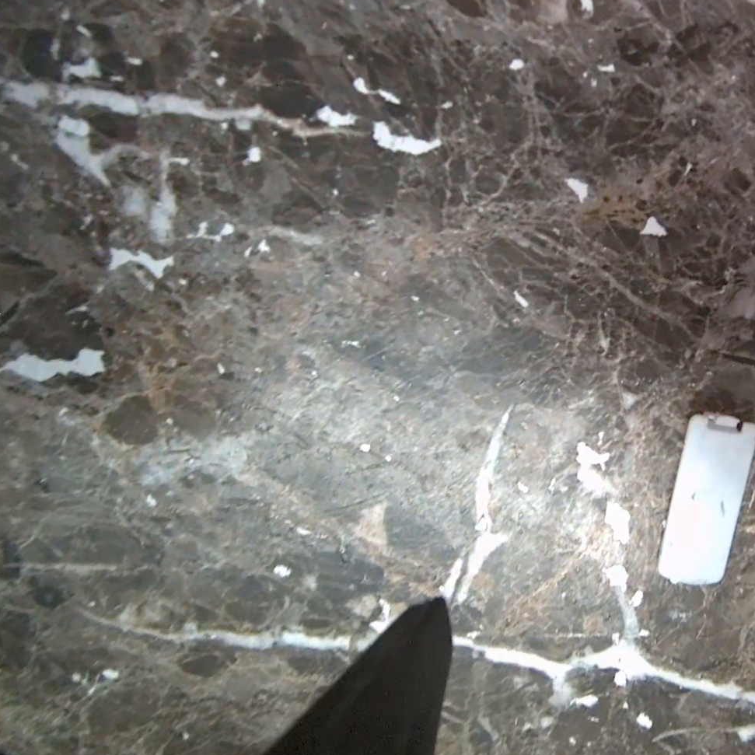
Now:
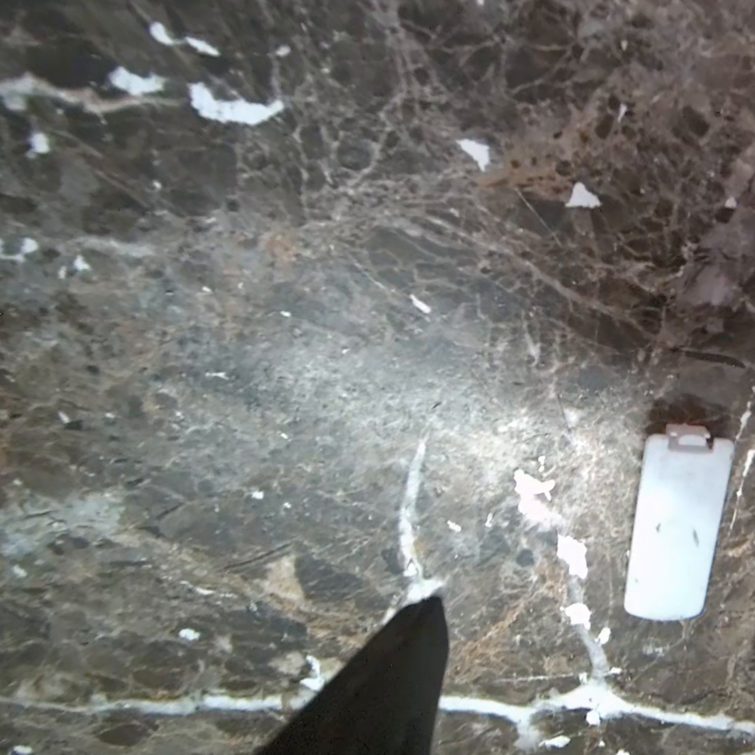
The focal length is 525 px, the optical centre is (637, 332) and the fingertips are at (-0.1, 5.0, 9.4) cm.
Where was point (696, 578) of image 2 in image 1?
[720, 546]
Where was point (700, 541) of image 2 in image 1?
[725, 512]
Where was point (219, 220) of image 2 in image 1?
[377, 222]
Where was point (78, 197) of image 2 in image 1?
[273, 196]
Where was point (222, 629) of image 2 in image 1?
[311, 568]
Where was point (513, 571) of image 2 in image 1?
[566, 532]
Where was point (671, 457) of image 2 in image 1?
[709, 434]
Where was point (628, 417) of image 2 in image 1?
[673, 403]
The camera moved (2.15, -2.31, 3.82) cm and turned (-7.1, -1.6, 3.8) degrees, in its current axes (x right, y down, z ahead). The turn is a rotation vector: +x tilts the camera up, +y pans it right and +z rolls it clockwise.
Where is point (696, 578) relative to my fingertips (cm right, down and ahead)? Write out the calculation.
Same point in image 1: (720, 546)
Lens distortion: small
Corrected for the turn = (720, 546) rotated by (7.1, 1.6, -3.8) degrees = (743, 468)
Parallax in y = 468 - 578 = -110 px
Pixels from centre = 468 - 332 = 136 px
Depth = (focal length × move down - pixels from centre × move ahead) / parallax = (525 × (-2.31) - 136 × 3.82) / (-110) = (-1212.75 - 519.52) / (-110) = -1732.27 / (-110) = 15.7 cm
Right of the camera ≈ 1.8 cm
Down from the camera ≈ 6.9 cm
Offset = (right, down, depth) - fingertips = (1.8, 6.9, 15.7) - (-0.1, 5.0, 9.4) = (1.9, 1.9, 6.3) cm
Would the fingertips close on that exact spot? no
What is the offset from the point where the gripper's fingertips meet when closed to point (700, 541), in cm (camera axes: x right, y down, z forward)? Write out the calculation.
Same point in image 1: (725, 512)
Lens distortion: small
Corrected for the turn = (725, 512) rotated by (7.1, 1.6, -3.8) degrees = (746, 436)
Parallax in y = 436 - 541 = -105 px
Pixels from centre = 436 - 332 = 104 px
Depth = (focal length × move down - pixels from centre × move ahead) / parallax = (525 × (-2.31) - 104 × 3.82) / (-105) = (-1212.75 - 397.28) / (-105) = -1610.03 / (-105) = 15.3 cm
Right of the camera ≈ 1.8 cm
Down from the camera ≈ 5.7 cm
Offset = (right, down, depth) - fingertips = (1.8, 5.7, 15.3) - (-0.1, 5.0, 9.4) = (1.9, 0.7, 5.9) cm
Would the fingertips close on that exact spot? no
